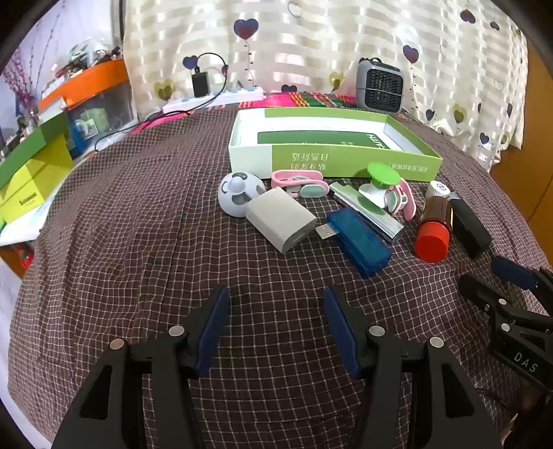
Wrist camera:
Operator: With pixel rows counted downward from the top edge, which has the smaller row number, the white charger or the power strip?
Robot: the power strip
Operator: Would the camera flash's light be weaker by the time it reached the white charger than at the power strip?
Robot: no
Operator: Stretching a string straight from the camera to each, which of the white charger or the power strip needs more string?
Robot: the power strip
